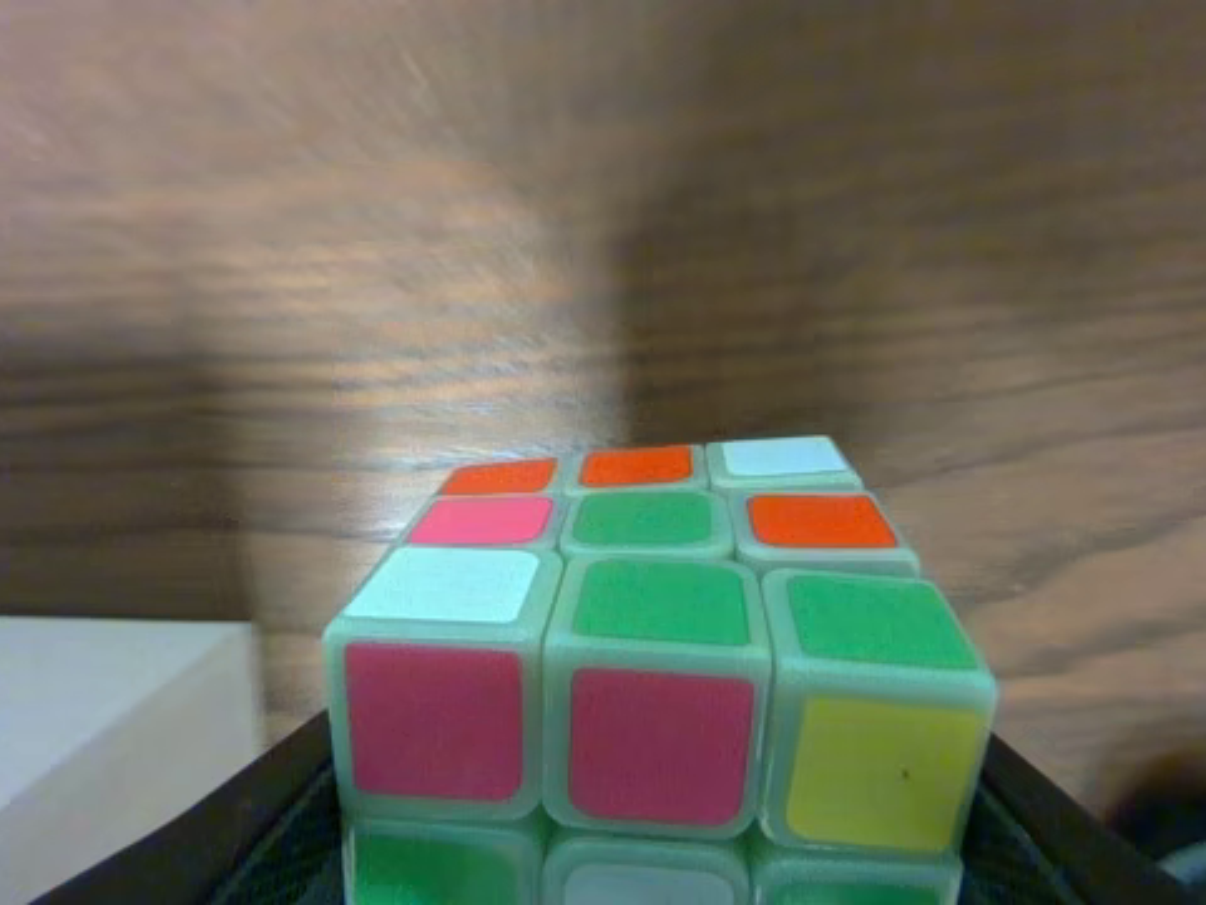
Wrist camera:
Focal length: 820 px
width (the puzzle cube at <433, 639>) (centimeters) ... 2.0
